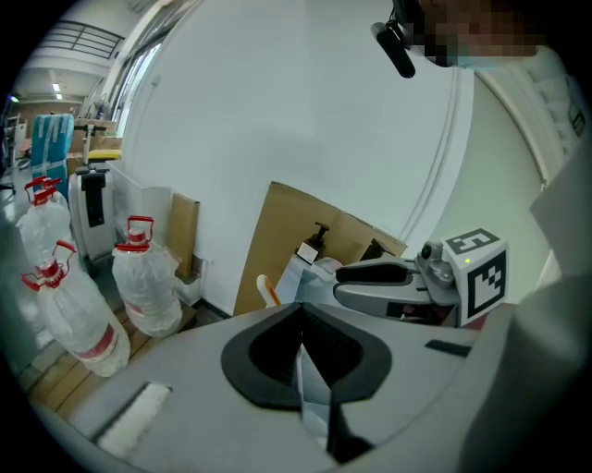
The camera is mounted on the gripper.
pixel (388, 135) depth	16.0 inches
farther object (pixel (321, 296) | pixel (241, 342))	Pixel (321, 296)
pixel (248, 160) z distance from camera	20.5 inches
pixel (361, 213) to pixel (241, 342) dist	21.7 inches
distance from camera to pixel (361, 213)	20.2 inches
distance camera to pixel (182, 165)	22.7 inches
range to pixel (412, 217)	18.9 inches
